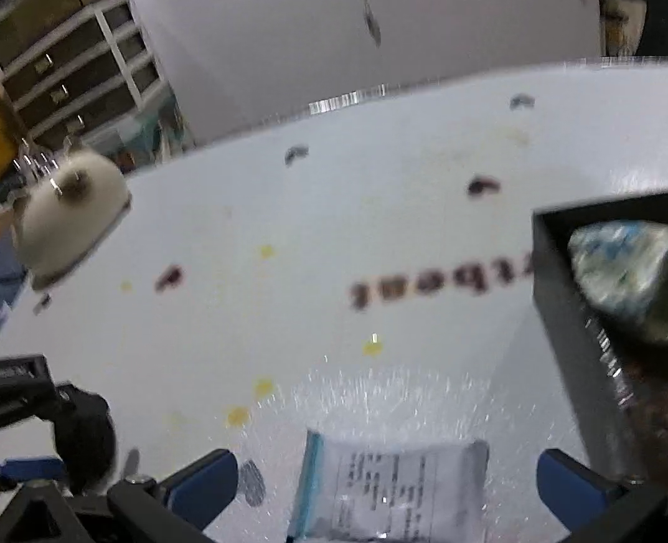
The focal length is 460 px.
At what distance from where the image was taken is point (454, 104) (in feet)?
1.66

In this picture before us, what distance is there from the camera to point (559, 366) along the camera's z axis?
238mm

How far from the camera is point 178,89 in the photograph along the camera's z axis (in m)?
1.19

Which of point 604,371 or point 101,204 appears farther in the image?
point 101,204

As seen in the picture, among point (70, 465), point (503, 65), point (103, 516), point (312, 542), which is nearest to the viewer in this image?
point (103, 516)

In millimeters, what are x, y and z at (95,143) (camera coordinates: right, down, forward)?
(-567, -317, 968)

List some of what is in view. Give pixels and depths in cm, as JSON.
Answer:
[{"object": "flat white sachet", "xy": [391, 504], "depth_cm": 21.5}]

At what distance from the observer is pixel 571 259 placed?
234mm

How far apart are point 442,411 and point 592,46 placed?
1211 mm

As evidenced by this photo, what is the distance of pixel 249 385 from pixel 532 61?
45.27 inches

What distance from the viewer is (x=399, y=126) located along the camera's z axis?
1.635ft

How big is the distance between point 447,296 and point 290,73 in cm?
103.4

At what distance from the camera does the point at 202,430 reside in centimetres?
28.8

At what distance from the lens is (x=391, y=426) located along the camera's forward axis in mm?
248

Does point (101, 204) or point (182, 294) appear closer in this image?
point (182, 294)

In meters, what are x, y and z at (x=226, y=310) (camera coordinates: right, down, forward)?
(-0.086, 0.030, 0.366)

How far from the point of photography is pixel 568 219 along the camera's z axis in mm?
232

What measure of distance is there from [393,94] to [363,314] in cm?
36.8
